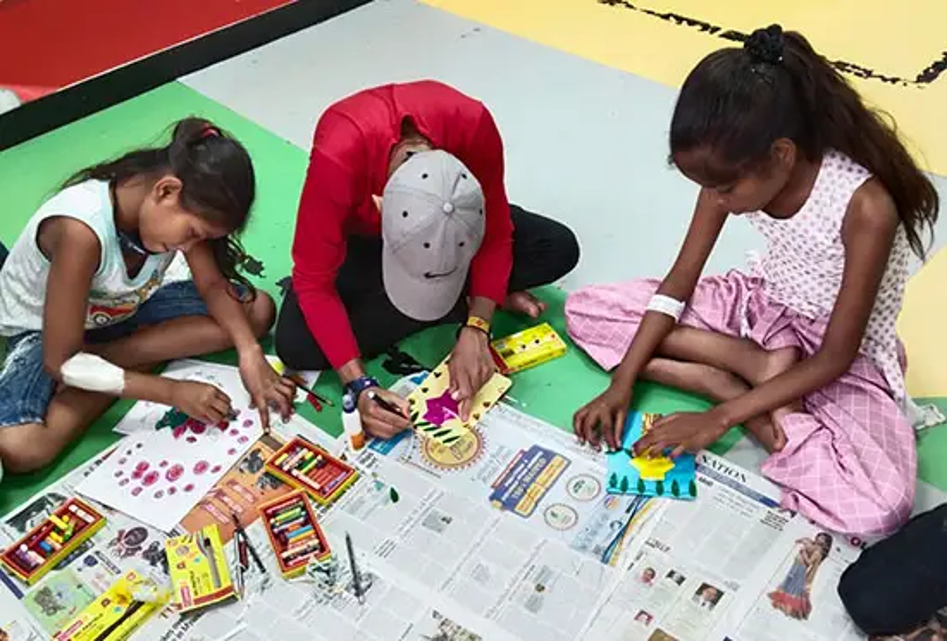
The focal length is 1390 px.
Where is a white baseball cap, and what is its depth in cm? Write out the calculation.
Position in the image: (429, 233)
Edges: (420, 319), (439, 150)
Apparent size = √((439 - 420)² + (319 - 150)²) = 170 px
True size ≈ 23.0 cm
Depth = focal length · true size / apparent size = 1390 · 23.0 / 170 = 188.1 cm
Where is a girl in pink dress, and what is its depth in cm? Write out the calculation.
Position in the image: (791, 298)
Edges: (773, 26), (787, 505)
Apparent size = √((787 - 773)² + (505 - 26)²) = 479 px
True size ≈ 67.8 cm
Depth = focal length · true size / apparent size = 1390 · 67.8 / 479 = 196.7 cm
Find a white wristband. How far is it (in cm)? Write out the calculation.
Position in the image: (93, 374)
Edges: (62, 366), (124, 383)
Apparent size = √((124 - 62)² + (383 - 366)²) = 64 px
True size ≈ 9.4 cm
Depth = focal length · true size / apparent size = 1390 · 9.4 / 64 = 204.2 cm
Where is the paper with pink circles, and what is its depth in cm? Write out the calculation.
Position in the image: (171, 459)
Edges: (100, 502), (248, 409)
Apparent size = √((248 - 100)² + (502 - 409)²) = 175 px
True size ≈ 26.0 cm
Depth = focal length · true size / apparent size = 1390 · 26.0 / 175 = 206.5 cm
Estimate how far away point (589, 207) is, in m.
2.60
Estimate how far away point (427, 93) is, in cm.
202.0
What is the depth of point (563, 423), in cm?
214.3
